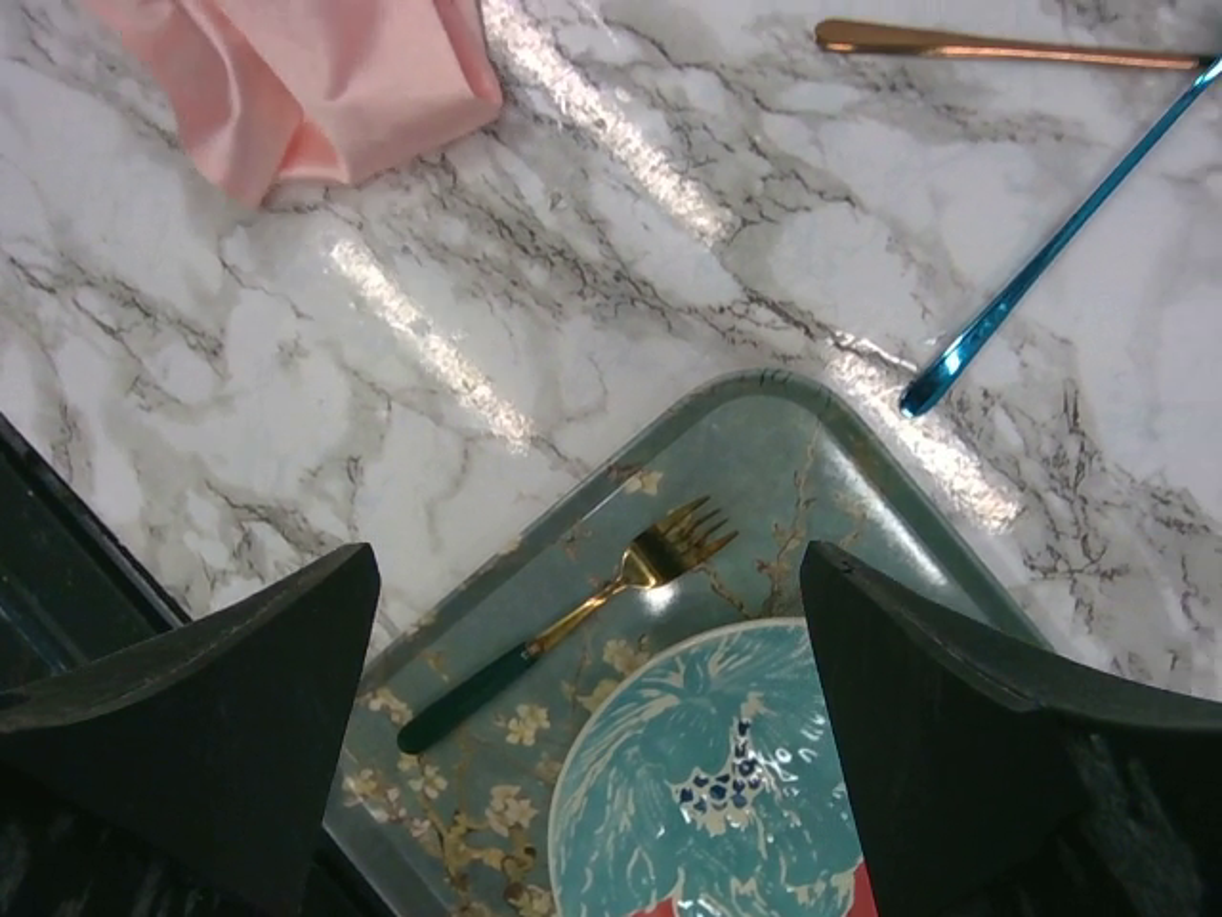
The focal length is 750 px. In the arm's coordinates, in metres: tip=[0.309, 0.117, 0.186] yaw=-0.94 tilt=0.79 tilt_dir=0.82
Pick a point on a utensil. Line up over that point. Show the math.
Utensil: at (676, 543)
Going straight down, the gripper lands at: (677, 471)
Offset right in the picture ≈ 0.000 m
Offset up in the picture ≈ -0.029 m
Picture right, in the arm's axes = (cos(yaw), sin(yaw)) = (cos(-0.94), sin(-0.94)) = (0.590, -0.808)
Picture up, in the arm's axes = (-sin(yaw), cos(yaw)) = (0.808, 0.590)
Move = offset right · picture right + offset up · picture up = 0.000 · (0.590, -0.808) + (-0.029) · (0.808, 0.590) = (-0.023, -0.017) m
Goal = tip + move = (0.309, 0.117) + (-0.023, -0.017) = (0.286, 0.100) m
Length of the move = √((-0.023)² + (-0.017)²) = 0.029 m
Lined up before moving (within 0.02 m)? 0.029 ≥ 0.02, so no
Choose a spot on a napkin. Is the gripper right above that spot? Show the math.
Napkin: at (333, 90)
Going straight down, the gripper lands at: (677, 471)
Offset right in the picture ≈ -0.131 m
Offset up in the picture ≈ 0.154 m
Picture right, in the arm's axes = (cos(yaw), sin(yaw)) = (cos(-0.94), sin(-0.94)) = (0.590, -0.808)
Picture up, in the arm's axes = (-sin(yaw), cos(yaw)) = (0.808, 0.590)
Move = offset right · picture right + offset up · picture up = -0.131 · (0.590, -0.808) + 0.154 · (0.808, 0.590) = (0.047, 0.197) m
Goal = tip + move = (0.309, 0.117) + (0.047, 0.197) = (0.356, 0.314) m
Length of the move = √(0.047² + 0.197²) = 0.203 m
Lined up (within 0.02 m)? 0.203 ≥ 0.02, so no
